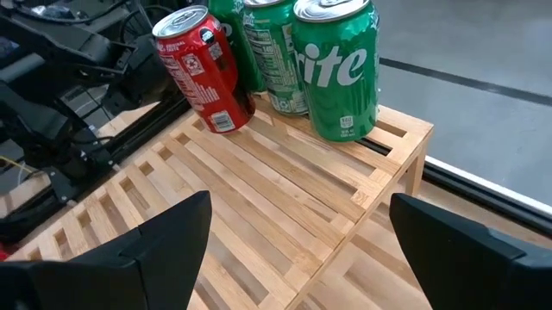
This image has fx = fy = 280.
Query: Is my hand over to the left of the green canned beverage seen at (x=246, y=64)?
Result: No.
Query: Would the red can seen at (x=196, y=56) be described as being to the right of the gripper?
Result: No.
Query: robot gripper, reach the green canned beverage seen at (x=246, y=64): which vertical image direction?
Result: Up.
